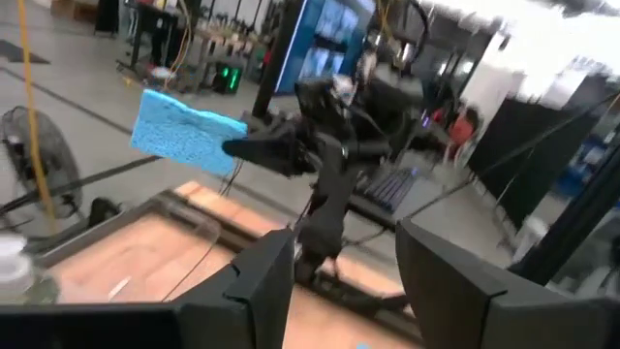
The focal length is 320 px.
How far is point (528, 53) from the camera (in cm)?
407.5
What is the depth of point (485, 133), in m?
4.604
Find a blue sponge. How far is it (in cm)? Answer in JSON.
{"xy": [181, 134], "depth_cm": 32.6}
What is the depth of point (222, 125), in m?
0.331
